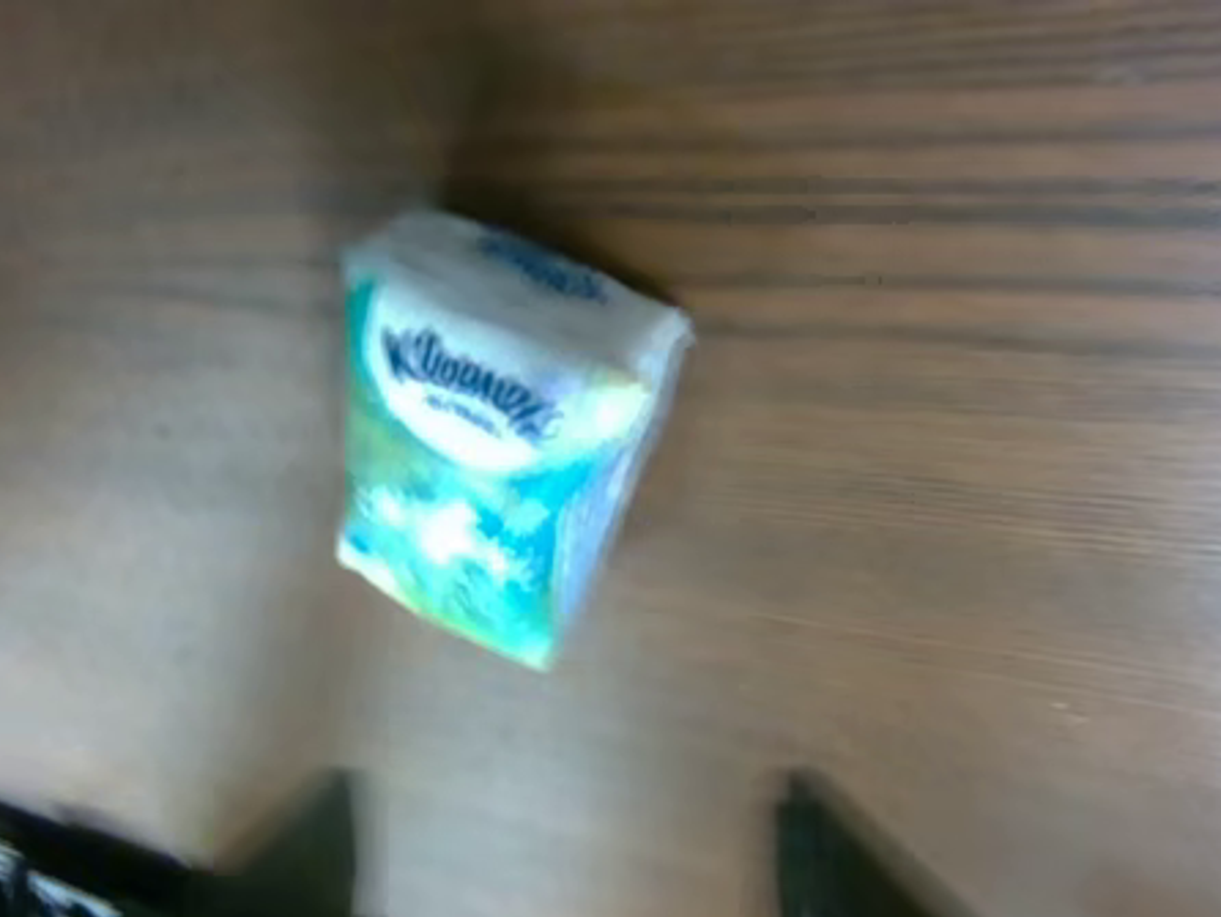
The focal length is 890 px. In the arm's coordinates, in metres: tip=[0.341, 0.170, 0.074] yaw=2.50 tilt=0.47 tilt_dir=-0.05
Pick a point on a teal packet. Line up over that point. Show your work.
Teal packet: pixel (513, 359)
Spot straight below the gripper: (745, 411)
Offset right in the picture ≈ -0.027 m
Offset up in the picture ≈ 0.024 m
Picture right, in the arm's axes = (cos(yaw), sin(yaw)) = (cos(2.50), sin(2.50)) = (-0.801, 0.598)
Picture up, in the arm's axes = (-sin(yaw), cos(yaw)) = (-0.598, -0.801)
Move = offset right × picture right + offset up × picture up = -0.027 × (-0.801, 0.598) + 0.024 × (-0.598, -0.801) = (0.007, -0.035) m
New position = tip + move = (0.341, 0.170) + (0.007, -0.035) = (0.348, 0.135) m
Distance to move = √(0.007² + (-0.035)²) = 0.036 m
Lined up before moving (within 0.02 m)? 0.036 ≥ 0.02, so no
